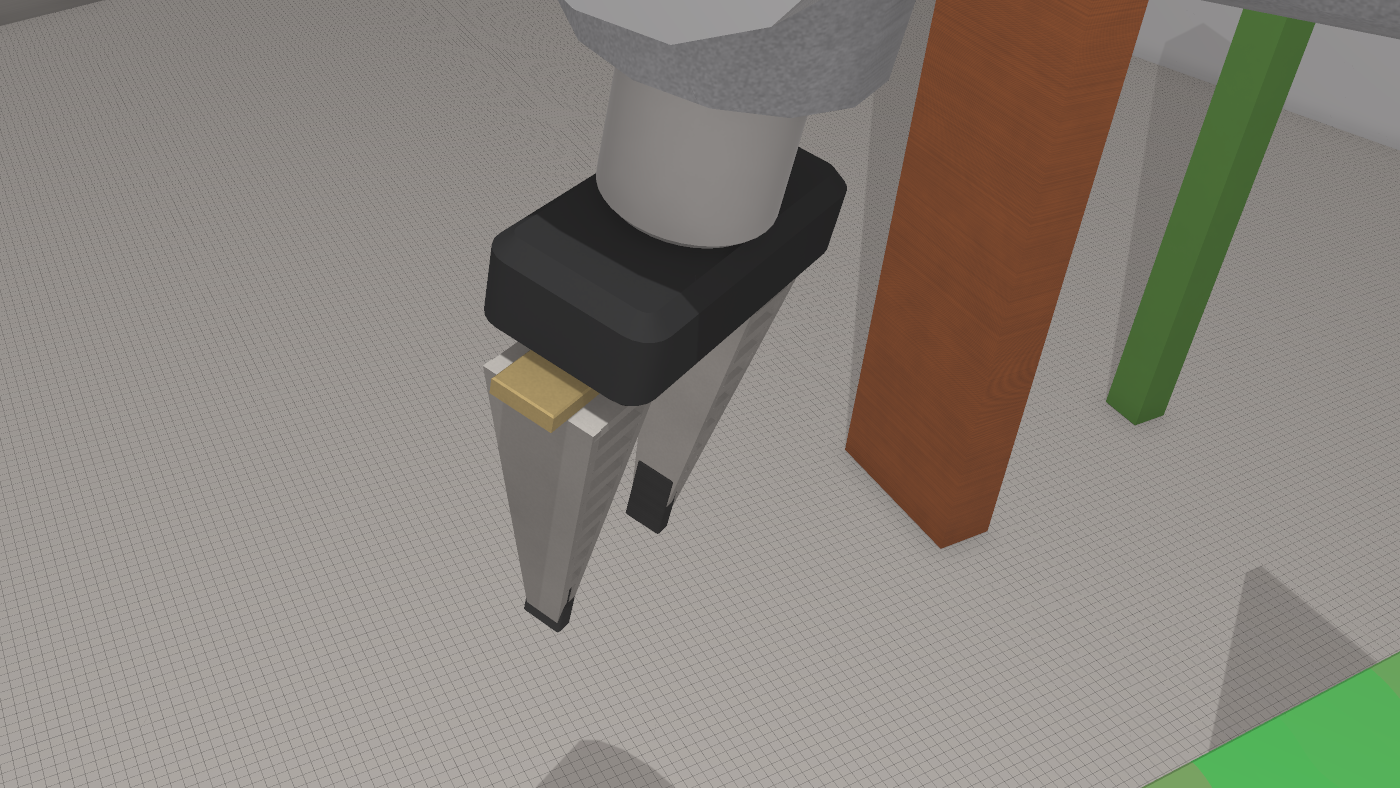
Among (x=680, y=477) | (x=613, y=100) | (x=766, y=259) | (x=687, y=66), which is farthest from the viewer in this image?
(x=680, y=477)

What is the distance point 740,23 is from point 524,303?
0.344ft

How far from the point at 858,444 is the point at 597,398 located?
5.942 feet

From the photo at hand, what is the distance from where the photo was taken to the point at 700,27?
0.244 meters

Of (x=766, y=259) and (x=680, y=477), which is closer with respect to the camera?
(x=766, y=259)

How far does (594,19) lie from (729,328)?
0.304 ft

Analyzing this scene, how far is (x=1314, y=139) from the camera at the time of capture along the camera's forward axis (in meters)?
3.298

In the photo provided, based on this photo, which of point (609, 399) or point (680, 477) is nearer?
point (609, 399)

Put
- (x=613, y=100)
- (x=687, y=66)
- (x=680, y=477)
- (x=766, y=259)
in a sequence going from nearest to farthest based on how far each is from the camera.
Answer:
(x=687, y=66)
(x=613, y=100)
(x=766, y=259)
(x=680, y=477)

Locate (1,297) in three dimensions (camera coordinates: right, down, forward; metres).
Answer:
(-1.215, -0.168, 2.295)

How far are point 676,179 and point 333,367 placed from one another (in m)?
2.006

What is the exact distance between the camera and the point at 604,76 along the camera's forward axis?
322.4cm

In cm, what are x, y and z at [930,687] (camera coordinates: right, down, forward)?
(31.2, 39.7, 178.3)

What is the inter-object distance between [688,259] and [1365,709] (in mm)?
719

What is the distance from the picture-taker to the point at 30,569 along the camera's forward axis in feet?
5.933

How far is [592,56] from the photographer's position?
3.311 metres

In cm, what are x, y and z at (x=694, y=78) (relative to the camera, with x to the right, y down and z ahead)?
(-0.1, -6.6, 27.6)

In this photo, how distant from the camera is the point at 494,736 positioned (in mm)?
1657

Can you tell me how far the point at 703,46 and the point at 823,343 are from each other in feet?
7.037

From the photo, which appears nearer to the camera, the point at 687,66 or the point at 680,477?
the point at 687,66

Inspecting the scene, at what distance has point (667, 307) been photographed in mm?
310

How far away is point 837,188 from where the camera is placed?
0.366m

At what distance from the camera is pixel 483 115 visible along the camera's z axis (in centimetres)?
300.3
